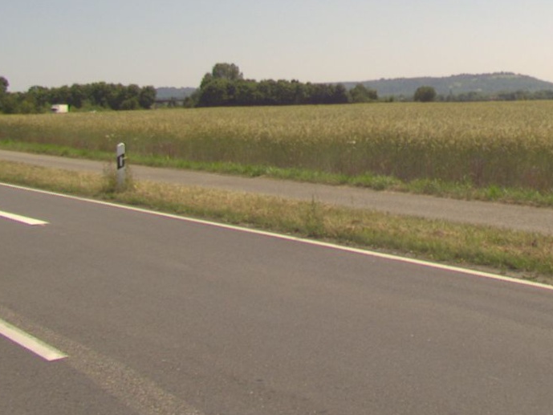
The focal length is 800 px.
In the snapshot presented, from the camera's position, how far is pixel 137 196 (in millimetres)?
15778

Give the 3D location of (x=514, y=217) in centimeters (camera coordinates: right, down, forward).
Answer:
(372, 17, 1227)

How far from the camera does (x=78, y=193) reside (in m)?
17.0

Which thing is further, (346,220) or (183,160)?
(183,160)

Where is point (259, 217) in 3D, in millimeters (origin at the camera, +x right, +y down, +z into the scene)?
(-212, 135, 11881)

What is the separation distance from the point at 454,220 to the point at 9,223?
6.60 meters

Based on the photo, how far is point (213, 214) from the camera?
12.9 meters

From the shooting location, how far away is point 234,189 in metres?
18.4

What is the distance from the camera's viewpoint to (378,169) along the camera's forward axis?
19.4m

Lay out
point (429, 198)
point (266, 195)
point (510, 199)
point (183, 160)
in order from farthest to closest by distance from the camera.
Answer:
1. point (183, 160)
2. point (266, 195)
3. point (429, 198)
4. point (510, 199)

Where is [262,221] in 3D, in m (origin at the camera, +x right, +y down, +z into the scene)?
(-0.18, 0.18, 11.66)

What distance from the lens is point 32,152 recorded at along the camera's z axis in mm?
36116

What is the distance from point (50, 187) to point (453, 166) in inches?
350

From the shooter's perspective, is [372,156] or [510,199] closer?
[510,199]

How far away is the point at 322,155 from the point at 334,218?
10.5 metres

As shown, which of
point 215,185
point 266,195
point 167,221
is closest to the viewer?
point 167,221

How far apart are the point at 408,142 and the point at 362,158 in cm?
152

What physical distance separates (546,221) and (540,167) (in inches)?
159

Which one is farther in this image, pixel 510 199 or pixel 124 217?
pixel 510 199

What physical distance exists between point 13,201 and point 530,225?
9751mm

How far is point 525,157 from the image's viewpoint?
1563 cm

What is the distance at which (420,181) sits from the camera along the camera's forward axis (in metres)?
18.3

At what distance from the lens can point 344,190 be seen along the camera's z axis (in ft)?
56.9
